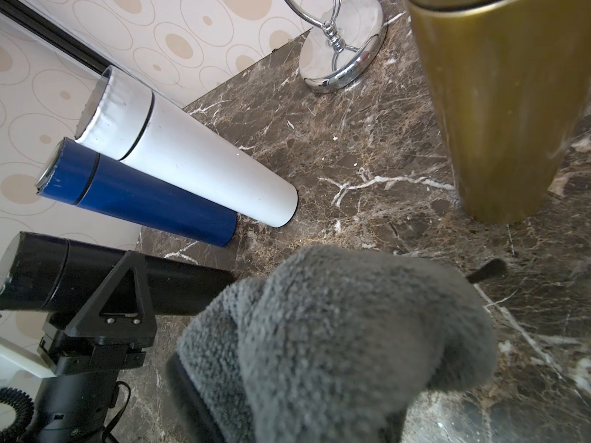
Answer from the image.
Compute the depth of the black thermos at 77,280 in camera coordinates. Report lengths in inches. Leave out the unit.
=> 9.8
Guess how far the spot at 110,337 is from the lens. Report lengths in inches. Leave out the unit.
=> 9.1
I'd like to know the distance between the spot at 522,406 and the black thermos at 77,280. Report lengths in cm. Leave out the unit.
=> 37.7
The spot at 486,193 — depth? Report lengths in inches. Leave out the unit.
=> 6.3
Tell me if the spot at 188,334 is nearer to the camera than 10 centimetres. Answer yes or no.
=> Yes
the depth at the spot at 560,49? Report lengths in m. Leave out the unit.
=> 0.070
